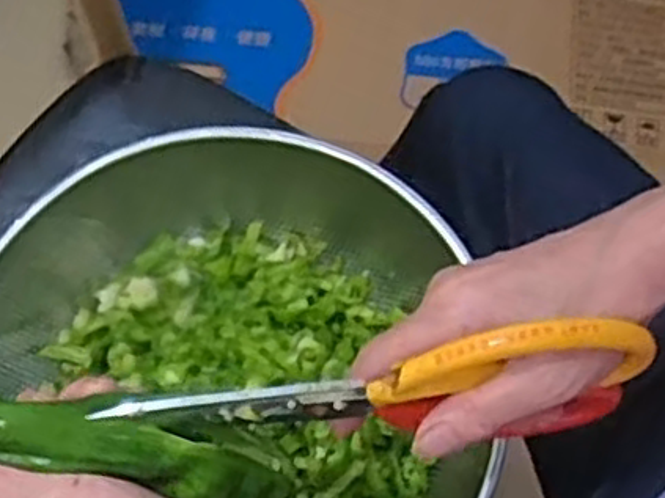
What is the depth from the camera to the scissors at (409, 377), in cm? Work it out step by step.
Opposite edges: (91, 419), (655, 338)
True size parallel to the image plane ≈ 21.7 cm
Size in the image = √((655 - 91)² + (419 - 338)²) = 570 px
Focal length ≈ 990 px
Distance from the camera = focal length · true size / size in the image = 990 · 21.7 / 570 = 37.7 cm
